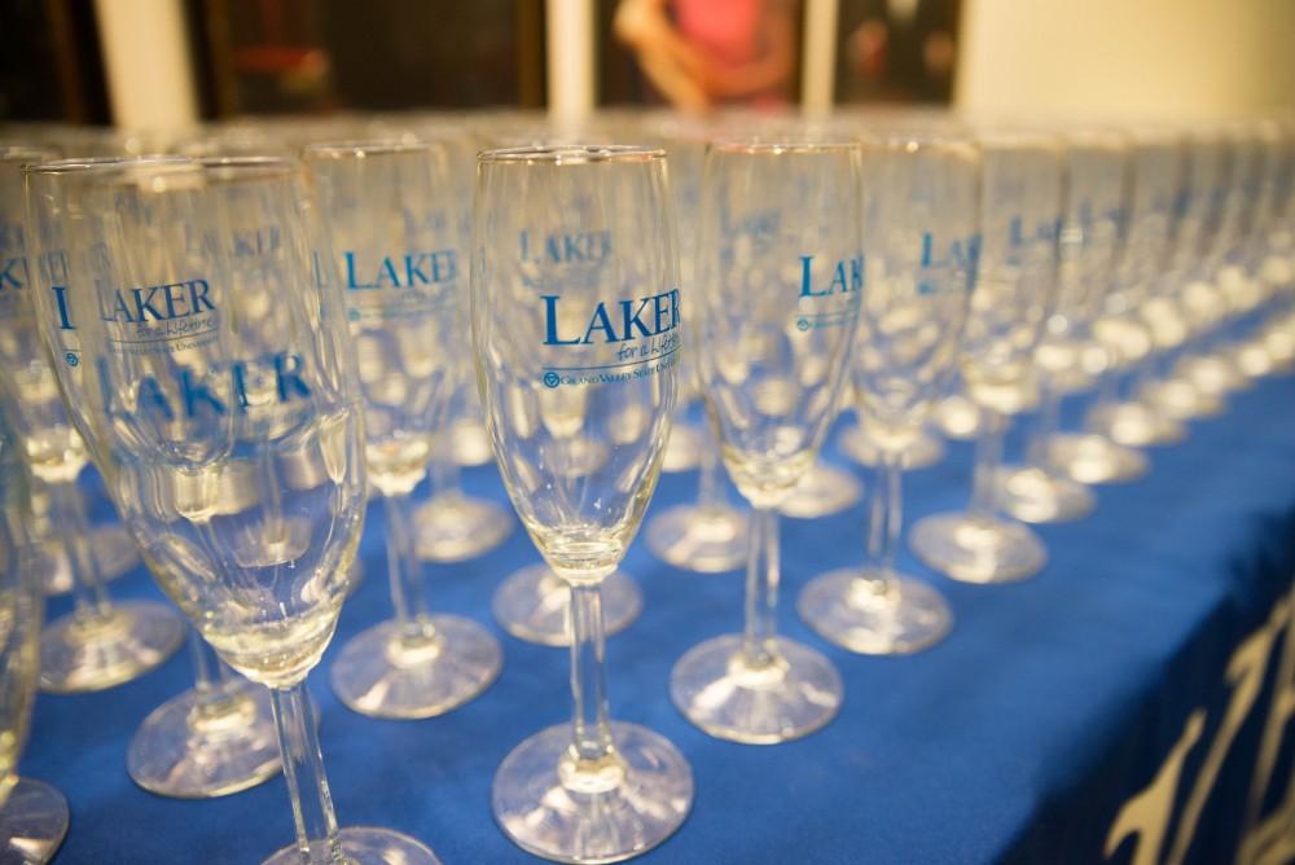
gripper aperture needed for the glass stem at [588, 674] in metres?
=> 0.010 m
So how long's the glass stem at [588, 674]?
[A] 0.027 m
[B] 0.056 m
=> [B]
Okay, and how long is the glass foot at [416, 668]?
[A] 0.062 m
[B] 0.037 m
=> [A]
